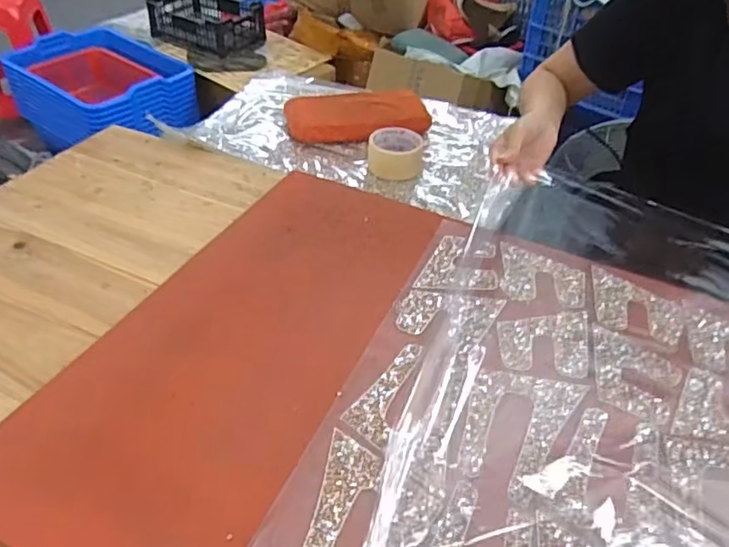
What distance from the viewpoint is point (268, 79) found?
1.315m

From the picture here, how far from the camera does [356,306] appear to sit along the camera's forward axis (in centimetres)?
70.3

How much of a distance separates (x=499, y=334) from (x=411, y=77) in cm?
137.3

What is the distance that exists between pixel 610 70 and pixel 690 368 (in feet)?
1.582

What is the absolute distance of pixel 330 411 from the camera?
593 millimetres

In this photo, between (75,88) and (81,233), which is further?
(75,88)

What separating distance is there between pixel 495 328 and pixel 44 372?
0.481 metres

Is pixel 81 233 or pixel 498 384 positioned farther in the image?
pixel 81 233

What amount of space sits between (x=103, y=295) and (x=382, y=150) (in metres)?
0.520

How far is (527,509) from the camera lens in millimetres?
526

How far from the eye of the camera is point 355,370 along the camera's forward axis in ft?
2.086

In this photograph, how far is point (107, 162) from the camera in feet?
3.029

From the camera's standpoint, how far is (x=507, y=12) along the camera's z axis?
6.882ft

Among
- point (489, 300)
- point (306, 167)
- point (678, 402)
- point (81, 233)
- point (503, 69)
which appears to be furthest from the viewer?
point (503, 69)

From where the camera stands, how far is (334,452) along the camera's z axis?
0.559m

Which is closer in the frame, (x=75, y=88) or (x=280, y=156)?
(x=280, y=156)

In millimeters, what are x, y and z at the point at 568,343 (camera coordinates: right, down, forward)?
(229, 78, 674)

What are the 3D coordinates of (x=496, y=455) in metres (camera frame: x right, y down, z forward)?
(0.123, 0.169, 0.563)

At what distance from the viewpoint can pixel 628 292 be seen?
0.736 m

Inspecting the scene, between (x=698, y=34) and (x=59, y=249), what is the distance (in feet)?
3.059

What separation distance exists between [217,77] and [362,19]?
51.1 centimetres

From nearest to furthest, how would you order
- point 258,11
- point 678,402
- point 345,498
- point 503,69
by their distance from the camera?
point 345,498, point 678,402, point 503,69, point 258,11

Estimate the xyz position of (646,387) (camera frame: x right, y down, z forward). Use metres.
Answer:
(0.296, 0.120, 0.629)
